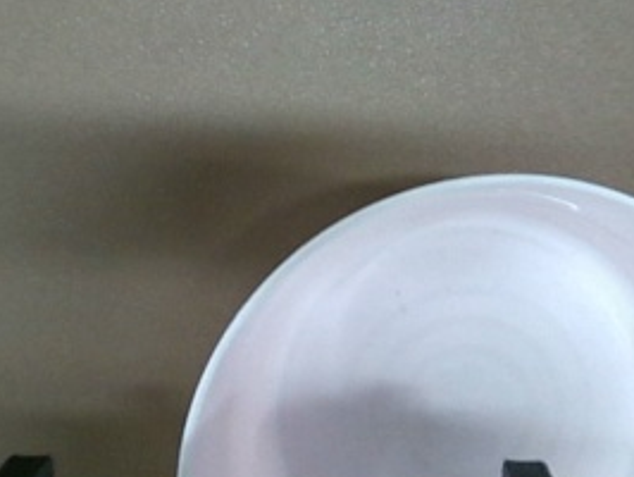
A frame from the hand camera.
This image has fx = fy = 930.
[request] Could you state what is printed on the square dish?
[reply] The dish is round and appears plain.
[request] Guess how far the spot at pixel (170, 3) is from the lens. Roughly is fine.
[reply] 199 mm
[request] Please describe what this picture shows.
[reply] A pale, round dish with a smooth rim rests on a brownish-grey surface marked by soft shadows, with two dark tips visible at the bottom edge of the view.
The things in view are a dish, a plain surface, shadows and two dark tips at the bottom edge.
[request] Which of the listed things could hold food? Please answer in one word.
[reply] Dish
